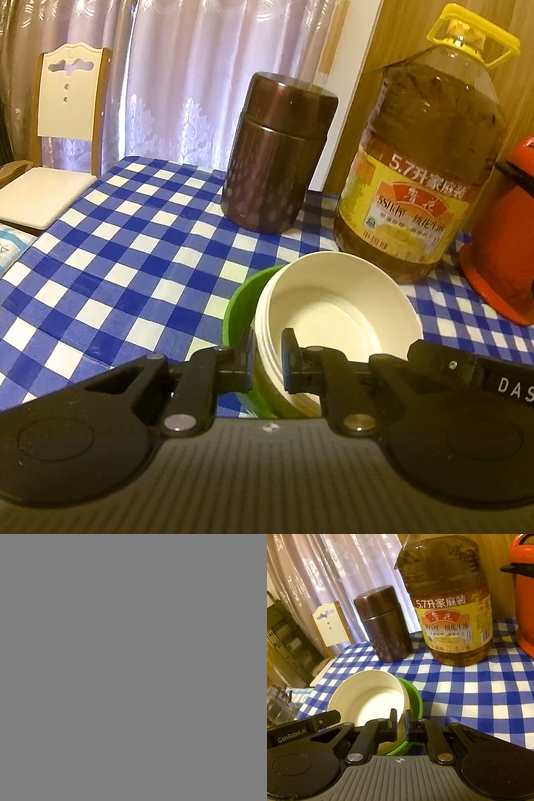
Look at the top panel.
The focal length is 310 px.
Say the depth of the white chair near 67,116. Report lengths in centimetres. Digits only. 91.8
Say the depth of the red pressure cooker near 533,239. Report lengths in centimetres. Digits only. 30.2
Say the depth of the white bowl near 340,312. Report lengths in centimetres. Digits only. 22.1
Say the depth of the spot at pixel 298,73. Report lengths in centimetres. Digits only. 106.4
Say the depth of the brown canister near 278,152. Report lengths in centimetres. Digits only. 34.0
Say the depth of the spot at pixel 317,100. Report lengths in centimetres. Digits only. 30.6
